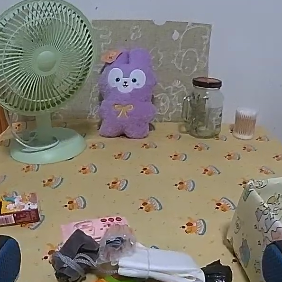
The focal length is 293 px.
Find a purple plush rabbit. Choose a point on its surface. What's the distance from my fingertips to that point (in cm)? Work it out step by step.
Where the fingertips would meet: pixel (139, 231), depth ≈ 13.1 cm
Purple plush rabbit: pixel (127, 95), depth ≈ 68.3 cm
Forward = object depth − fingertip depth = 68.3 − 13.1 = 55.2 cm
Right of the fingertips ≈ -3.0 cm
Down from the fingertips ≈ -17.4 cm
Total distance = √(forward² + right² + down²) = √(55.2² + (-3.0)² + (-17.4)²) = 58.0 cm
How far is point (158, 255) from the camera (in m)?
0.30
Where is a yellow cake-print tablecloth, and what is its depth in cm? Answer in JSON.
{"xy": [137, 174], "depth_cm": 54.9}
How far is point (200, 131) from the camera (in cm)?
72.2
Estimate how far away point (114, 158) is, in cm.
61.2
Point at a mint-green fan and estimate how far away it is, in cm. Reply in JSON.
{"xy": [37, 74], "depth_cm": 46.6}
